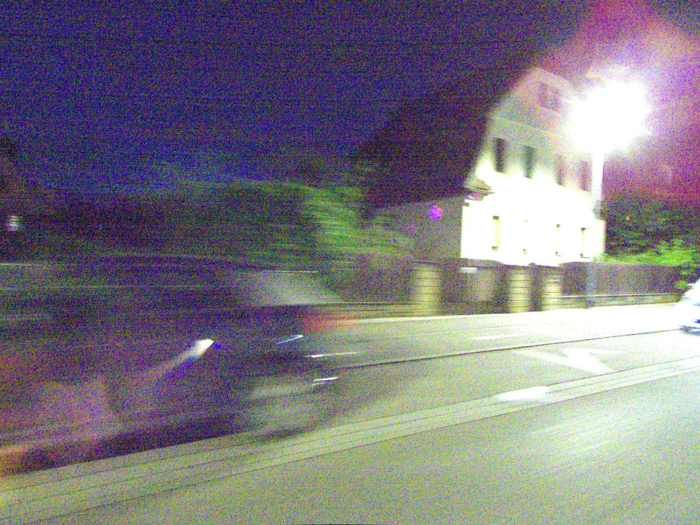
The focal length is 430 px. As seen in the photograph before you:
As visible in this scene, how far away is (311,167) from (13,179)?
30.8m

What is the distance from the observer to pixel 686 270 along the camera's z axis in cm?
1903

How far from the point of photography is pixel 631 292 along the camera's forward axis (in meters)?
16.6

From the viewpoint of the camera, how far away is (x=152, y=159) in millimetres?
7956

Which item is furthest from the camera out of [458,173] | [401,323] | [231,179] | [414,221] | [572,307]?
[414,221]

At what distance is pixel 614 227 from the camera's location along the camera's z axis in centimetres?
2192

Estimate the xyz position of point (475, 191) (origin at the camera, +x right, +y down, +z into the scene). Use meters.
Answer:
(4.75, -2.57, 16.42)

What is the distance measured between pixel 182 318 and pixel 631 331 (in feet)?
34.6

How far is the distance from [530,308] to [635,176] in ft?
54.8

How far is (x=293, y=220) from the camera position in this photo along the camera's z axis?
9.00 metres

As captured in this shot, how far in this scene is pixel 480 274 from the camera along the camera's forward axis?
41.1 feet

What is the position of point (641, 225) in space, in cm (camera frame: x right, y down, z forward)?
(1451, -178, 2178)

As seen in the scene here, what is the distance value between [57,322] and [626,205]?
82.2ft

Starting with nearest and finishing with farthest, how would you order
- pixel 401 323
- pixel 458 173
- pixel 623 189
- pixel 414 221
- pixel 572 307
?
pixel 401 323
pixel 572 307
pixel 458 173
pixel 414 221
pixel 623 189

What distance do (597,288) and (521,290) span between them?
4.37 metres

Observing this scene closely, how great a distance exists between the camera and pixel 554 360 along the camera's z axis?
692 cm

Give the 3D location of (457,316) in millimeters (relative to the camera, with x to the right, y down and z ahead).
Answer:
(2711, 1319, 10909)

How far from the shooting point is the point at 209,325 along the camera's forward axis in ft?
10.8

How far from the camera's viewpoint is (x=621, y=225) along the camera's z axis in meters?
24.3

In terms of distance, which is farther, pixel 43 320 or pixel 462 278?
pixel 462 278

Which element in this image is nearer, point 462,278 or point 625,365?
point 625,365

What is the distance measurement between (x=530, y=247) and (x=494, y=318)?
28.9ft

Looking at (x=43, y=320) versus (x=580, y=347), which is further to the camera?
(x=580, y=347)
